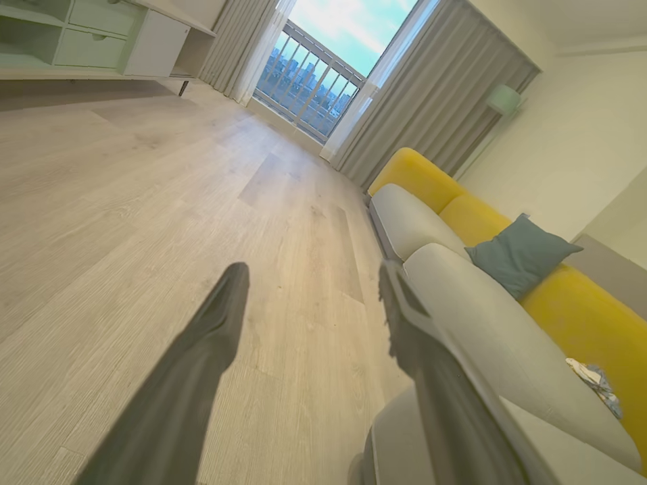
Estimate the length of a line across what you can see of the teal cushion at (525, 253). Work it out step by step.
Physical size ≈ 37.7 cm
Endpoints: (505, 228), (546, 278)
Size in pixels = √((546 − 505)² + (278 − 228)²) = 65 px
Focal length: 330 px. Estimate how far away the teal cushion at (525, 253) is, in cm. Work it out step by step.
Depth = focal length × physical size ÷ size in pixels = 330 × 37.7 ÷ 65 = 191.4 cm
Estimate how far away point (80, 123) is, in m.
1.27
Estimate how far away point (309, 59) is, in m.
3.50
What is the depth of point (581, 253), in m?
1.88
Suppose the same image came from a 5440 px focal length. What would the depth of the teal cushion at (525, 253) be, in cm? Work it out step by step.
Depth = focal length × physical size ÷ size in pixels = 5440 × 37.7 ÷ 65 = 3155.2 cm
